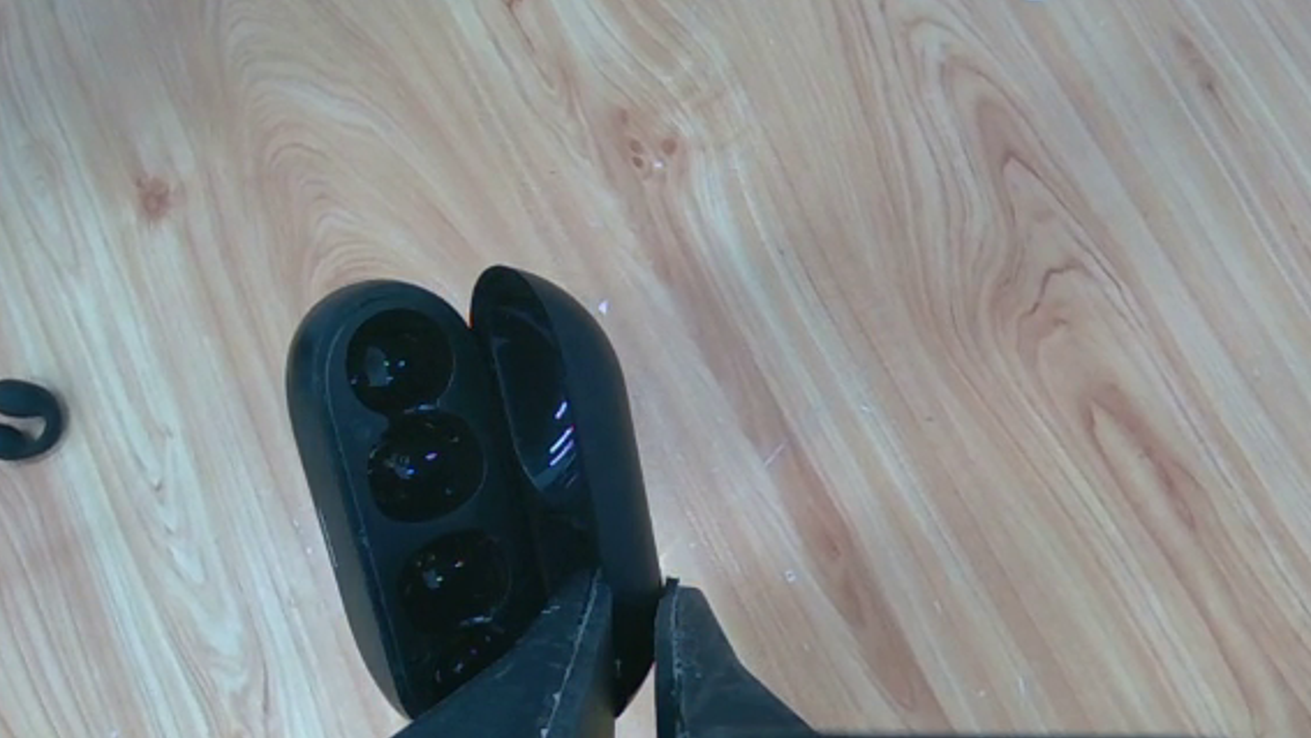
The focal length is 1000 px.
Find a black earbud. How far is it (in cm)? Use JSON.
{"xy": [21, 401], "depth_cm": 31.9}
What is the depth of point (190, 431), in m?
0.324
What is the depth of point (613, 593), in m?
0.133
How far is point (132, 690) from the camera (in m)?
0.312
